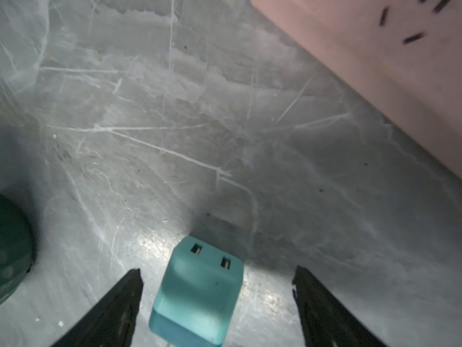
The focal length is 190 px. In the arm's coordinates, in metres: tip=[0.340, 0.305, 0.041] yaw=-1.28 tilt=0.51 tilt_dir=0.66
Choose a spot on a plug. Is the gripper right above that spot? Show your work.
Plug: at (198, 297)
Where the gripper would land: (213, 279)
Gap right in the picture ≈ -0.006 m
Gap up in the picture ≈ -0.007 m
Picture right, in the arm's axes = (cos(yaw), sin(yaw)) = (cos(-1.28), sin(-1.28)) = (0.287, -0.958)
Picture up, in the arm's axes = (-sin(yaw), cos(yaw)) = (0.958, 0.287)
Move = gap right × picture right + gap up × picture up = -0.006 × (0.287, -0.958) + (-0.007) × (0.958, 0.287) = (-0.008, 0.004) m
Goal = tip + move = (0.340, 0.305) + (-0.008, 0.004) = (0.332, 0.309) m
Length of the move = √((-0.008)² + 0.004²) = 0.009 m
Lined up (within 0.02 m)? 0.009 < 0.02, so yes
